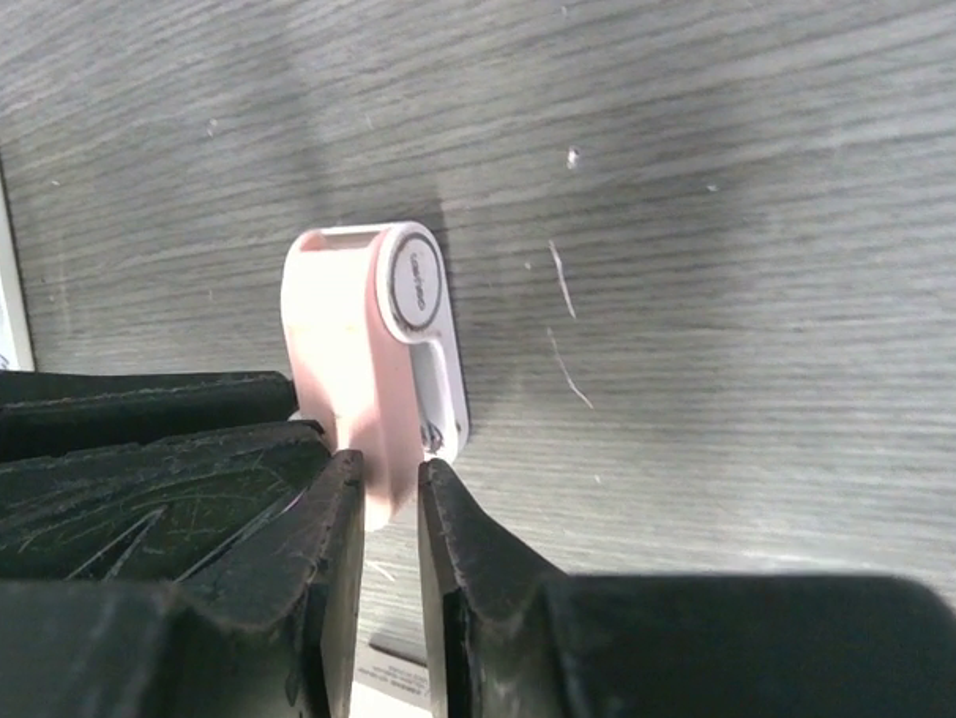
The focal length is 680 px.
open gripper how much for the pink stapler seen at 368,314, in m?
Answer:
0.039
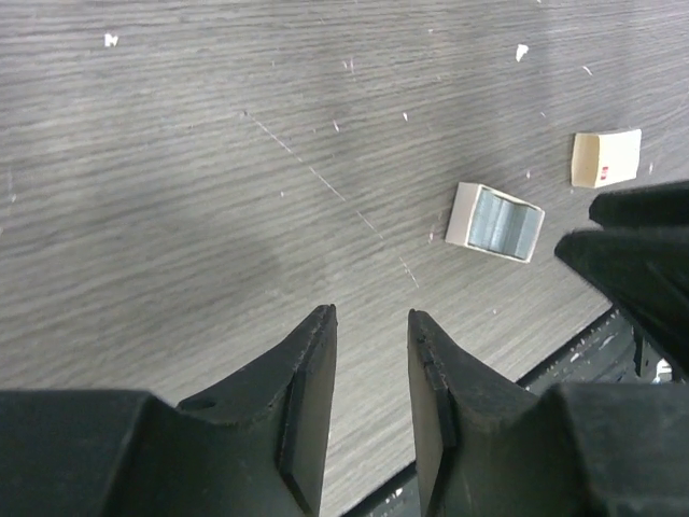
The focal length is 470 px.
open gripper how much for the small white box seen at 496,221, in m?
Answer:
0.030
